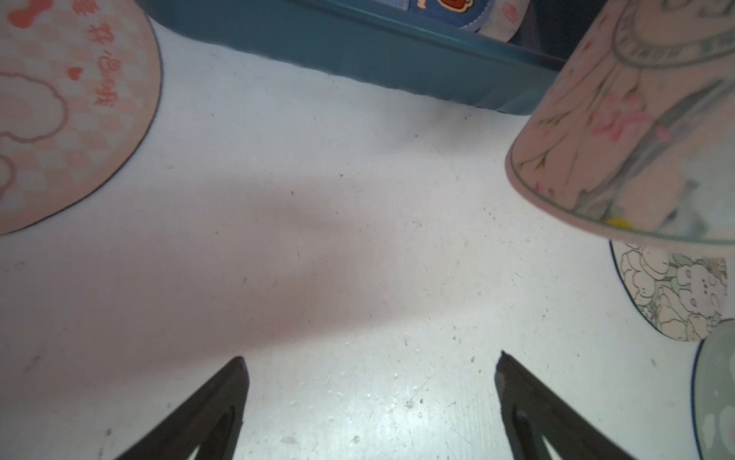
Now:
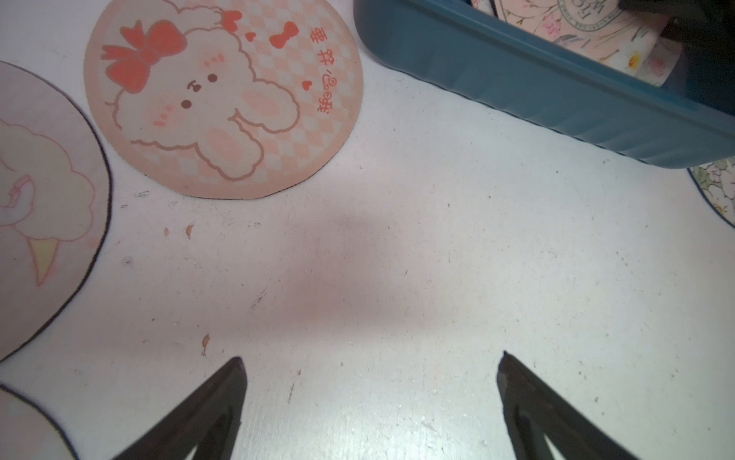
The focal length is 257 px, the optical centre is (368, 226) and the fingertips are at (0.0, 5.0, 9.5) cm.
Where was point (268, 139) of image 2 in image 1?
[20, 151]
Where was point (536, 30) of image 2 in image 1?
out of view
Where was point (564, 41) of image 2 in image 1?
out of view
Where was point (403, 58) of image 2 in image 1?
[204, 32]
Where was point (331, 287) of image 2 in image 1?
[143, 319]
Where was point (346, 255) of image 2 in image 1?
[161, 276]
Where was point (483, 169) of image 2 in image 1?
[331, 145]
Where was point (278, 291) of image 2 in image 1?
[64, 341]
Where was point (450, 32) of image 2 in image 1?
out of view
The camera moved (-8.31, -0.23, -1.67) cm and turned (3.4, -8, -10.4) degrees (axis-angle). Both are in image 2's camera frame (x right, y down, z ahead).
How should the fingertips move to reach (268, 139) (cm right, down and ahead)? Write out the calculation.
In image 1: (20, 151)
Lens distortion: small
Without the rotation = (20, 151) rotated by (-3.4, 8, 10.4) degrees = (125, 129)
Disparity in x = 125 - 268 = -143 px
Pixels from centre = 125 - 368 = -243 px
Depth = (focal length * move right - pixels from centre * move ahead) / disparity = (257 * (-8.31) - (-243) * (-1.67)) / (-143) = (-2135.67 - 405.81) / (-143) = -2541.48 / (-143) = 17.8 cm
Right of the camera ~ -7.0 cm
Down from the camera ~ -5.6 cm
Offset = (right, down, depth) - fingertips = (-7.0, -5.6, 17.8) - (0.0, 5.0, 9.5) = (-7.0, -10.6, 8.3) cm
Between the fingers? no
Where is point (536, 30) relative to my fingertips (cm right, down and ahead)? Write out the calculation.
In image 1: out of view, so can't triangulate
Depth by eye ~ 20.4 cm
Right of the camera ~ 13.3 cm
Down from the camera ~ -14.5 cm
Offset = (right, down, depth) - fingertips = (13.3, -14.5, 20.4) - (0.0, 5.0, 9.5) = (13.3, -19.5, 10.9) cm
Between the fingers? no
